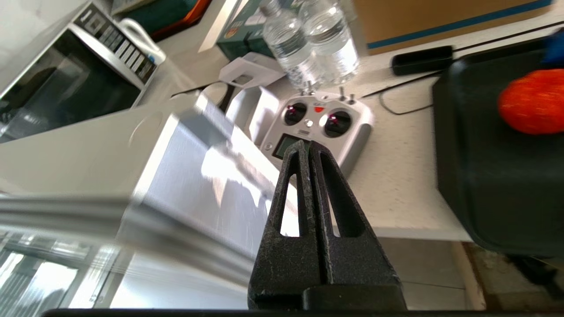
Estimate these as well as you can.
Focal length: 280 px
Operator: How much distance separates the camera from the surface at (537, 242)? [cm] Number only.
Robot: 31.1
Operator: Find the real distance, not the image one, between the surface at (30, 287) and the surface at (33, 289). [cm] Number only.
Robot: 0.8
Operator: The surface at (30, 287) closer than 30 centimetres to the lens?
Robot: nope
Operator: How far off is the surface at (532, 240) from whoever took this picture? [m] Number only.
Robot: 0.314
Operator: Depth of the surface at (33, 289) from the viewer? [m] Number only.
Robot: 0.595
